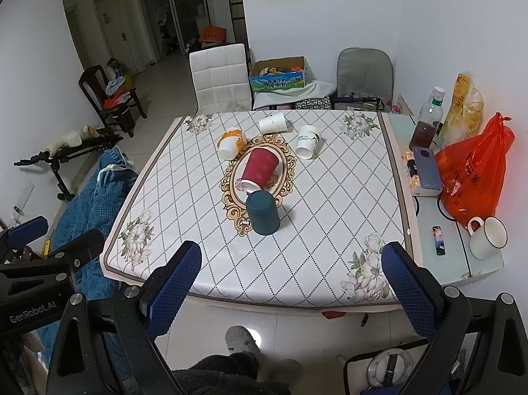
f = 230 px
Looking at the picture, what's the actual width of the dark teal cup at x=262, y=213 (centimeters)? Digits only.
6.8

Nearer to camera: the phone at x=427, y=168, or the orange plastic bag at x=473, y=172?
orange plastic bag

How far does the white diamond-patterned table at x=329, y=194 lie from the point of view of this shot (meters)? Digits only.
0.620

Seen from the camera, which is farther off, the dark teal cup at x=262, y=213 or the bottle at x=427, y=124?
bottle

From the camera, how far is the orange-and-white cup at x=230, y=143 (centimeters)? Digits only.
68.9

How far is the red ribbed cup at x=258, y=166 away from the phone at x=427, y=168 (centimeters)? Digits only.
48.5

